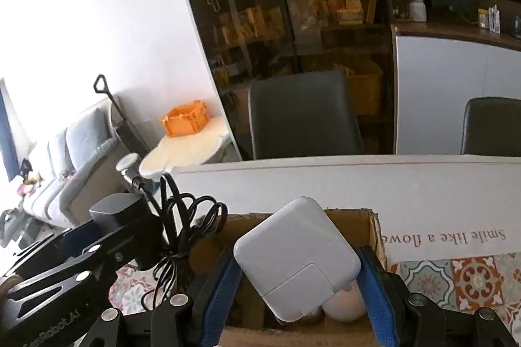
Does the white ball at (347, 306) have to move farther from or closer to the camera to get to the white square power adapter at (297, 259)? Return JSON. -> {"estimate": "closer"}
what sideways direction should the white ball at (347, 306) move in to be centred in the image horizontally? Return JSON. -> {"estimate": "left"}
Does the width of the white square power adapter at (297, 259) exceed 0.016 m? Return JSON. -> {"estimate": true}
